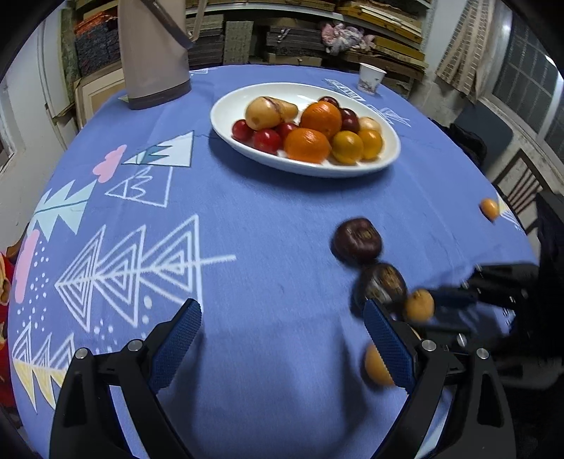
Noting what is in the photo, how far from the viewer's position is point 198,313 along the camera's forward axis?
115 mm

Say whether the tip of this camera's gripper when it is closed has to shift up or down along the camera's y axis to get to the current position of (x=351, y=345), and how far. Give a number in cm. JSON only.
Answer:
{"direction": "down", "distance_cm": 4.0}

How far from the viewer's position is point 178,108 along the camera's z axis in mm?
318

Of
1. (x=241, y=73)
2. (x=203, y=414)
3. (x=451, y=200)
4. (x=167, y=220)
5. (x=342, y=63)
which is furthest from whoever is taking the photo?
(x=342, y=63)

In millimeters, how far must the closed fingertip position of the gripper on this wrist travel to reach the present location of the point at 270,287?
27

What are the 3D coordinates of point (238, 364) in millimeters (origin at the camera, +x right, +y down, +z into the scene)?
(-29, 81, 123)

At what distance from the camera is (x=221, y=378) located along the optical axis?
0.379ft

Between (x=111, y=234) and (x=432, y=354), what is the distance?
0.252m

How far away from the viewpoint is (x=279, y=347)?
0.133 m

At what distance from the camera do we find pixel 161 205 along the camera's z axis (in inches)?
7.41

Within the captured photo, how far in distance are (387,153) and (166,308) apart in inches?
11.57

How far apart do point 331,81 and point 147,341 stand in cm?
68.3

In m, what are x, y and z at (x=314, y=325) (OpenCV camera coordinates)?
(0.022, 0.060, 0.143)

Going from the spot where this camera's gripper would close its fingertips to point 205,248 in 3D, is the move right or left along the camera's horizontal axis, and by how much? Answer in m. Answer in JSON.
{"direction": "left", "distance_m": 0.063}

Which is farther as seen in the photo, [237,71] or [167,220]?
[237,71]

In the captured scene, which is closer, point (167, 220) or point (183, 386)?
point (183, 386)

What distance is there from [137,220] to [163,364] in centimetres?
15.9

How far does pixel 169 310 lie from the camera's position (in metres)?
0.136

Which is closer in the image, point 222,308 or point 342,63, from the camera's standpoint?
point 222,308

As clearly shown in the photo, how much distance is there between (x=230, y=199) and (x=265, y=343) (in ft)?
0.431

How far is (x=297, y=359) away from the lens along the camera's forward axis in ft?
0.422

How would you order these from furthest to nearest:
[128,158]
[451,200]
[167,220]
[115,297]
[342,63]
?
1. [342,63]
2. [451,200]
3. [128,158]
4. [167,220]
5. [115,297]

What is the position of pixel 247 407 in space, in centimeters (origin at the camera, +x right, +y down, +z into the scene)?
(-2.2, 10.6, 10.6)

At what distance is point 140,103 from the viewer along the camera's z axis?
12.55 inches

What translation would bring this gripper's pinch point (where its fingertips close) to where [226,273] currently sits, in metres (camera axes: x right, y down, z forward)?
(-0.042, -0.010, 0.028)

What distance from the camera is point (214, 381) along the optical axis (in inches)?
4.48

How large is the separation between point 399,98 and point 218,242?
0.695 meters
